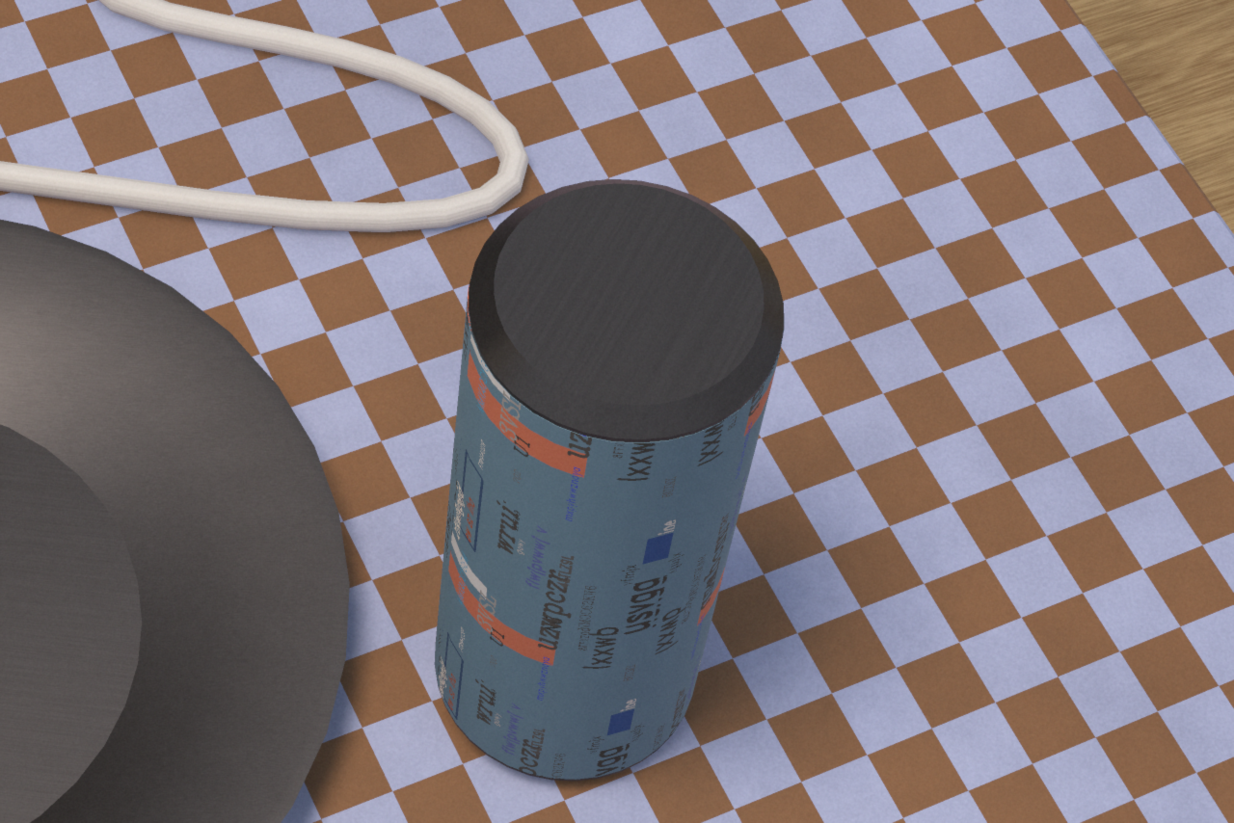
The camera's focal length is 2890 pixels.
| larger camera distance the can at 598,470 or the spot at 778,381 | The spot at 778,381. |
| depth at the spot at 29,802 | 55.8cm. |
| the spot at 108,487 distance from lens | 59.6cm. |
